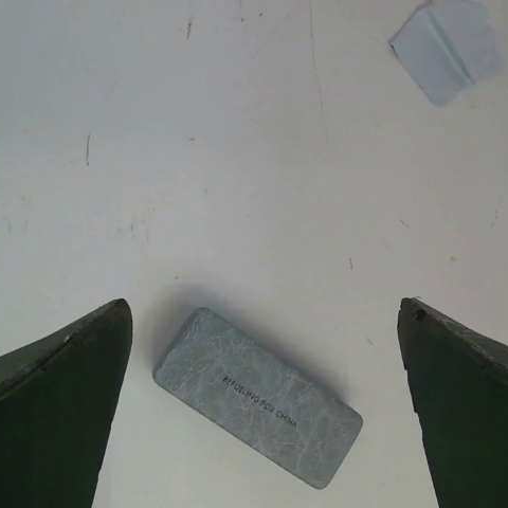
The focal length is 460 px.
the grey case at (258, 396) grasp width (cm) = 6
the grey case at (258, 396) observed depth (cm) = 34
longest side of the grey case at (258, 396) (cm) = 16
